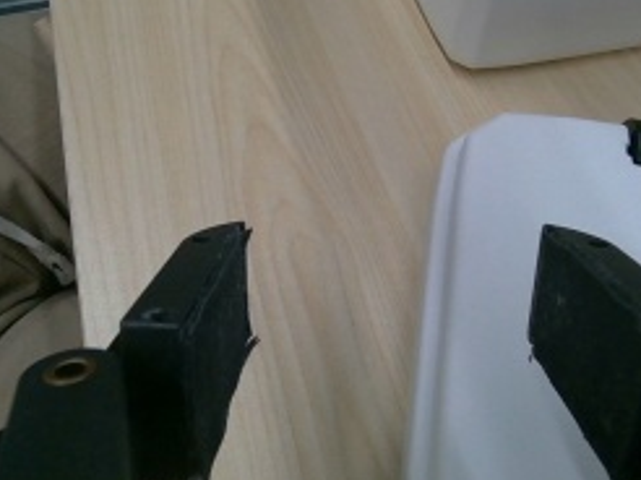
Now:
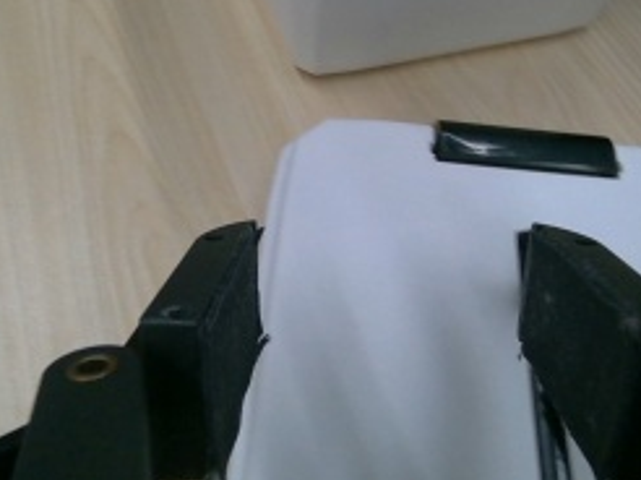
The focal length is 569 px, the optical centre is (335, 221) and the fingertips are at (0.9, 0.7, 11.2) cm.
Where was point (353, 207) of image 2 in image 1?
[537, 212]
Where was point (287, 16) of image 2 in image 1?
[448, 3]
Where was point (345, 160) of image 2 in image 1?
[525, 159]
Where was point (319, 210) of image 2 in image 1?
[498, 213]
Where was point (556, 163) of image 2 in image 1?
out of view
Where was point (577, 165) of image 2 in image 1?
out of view
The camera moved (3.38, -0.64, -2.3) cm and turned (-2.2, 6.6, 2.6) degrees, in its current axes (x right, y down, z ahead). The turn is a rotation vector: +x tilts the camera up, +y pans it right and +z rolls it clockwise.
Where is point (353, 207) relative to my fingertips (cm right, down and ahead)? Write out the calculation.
In image 1: (537, 212)
Lens distortion: small
With the camera's turn undone = (537, 212) rotated by (2.2, -6.6, -2.6) degrees = (465, 183)
Parallax in x = 465 − 353 = 112 px
Pixels from centre = 465 − 335 = 130 px
Depth = (focal length × move right − pixels from centre × move ahead) ÷ parallax = (569 × 3.38 − 130 × (-2.3)) ÷ 112 = (1923.22 − (-299)) ÷ 112 = 2222.22 ÷ 112 = 19.8 cm
Right of the camera = (x − centre x) × depth ÷ focal length = (353 − 335) × 19.8 ÷ 569 = 0.6 cm
Down from the camera = (y − centre y) × depth ÷ focal length = (207 − 221) × 19.8 ÷ 569 = -0.5 cm
From the fingertips = (right, down, depth) − fingertips = (0.6, -0.5, 19.8) − (0.9, 0.7, 11.2) = (-0.3, -1.2, 8.6) cm
If I closed now, would that point be between the fingertips? no
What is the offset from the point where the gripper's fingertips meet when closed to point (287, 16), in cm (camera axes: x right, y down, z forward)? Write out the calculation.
In image 1: (448, 3)
Lens distortion: small
With the camera's turn undone = (448, 3) rotated by (2.2, -6.6, -2.6) degrees = (372, -22)
Parallax in x = 372 − 287 = 85 px
Pixels from centre = 372 − 335 = 37 px
Depth = (focal length × move right − pixels from centre × move ahead) ÷ parallax = (569 × 3.38 − 37 × (-2.3)) ÷ 85 = (1923.22 − (-85.1)) ÷ 85 = 2008.32 ÷ 85 = 23.6 cm
Right of the camera = (x − centre x) × depth ÷ focal length = (287 − 335) × 23.6 ÷ 569 = -2.0 cm
Down from the camera = (y − centre y) × depth ÷ focal length = (16 − 221) × 23.6 ÷ 569 = -8.5 cm
From the fingertips = (right, down, depth) − fingertips = (-2.0, -8.5, 23.6) − (0.9, 0.7, 11.2) = (-2.9, -9.2, 12.4) cm
If I closed now, would that point be between the fingertips? no
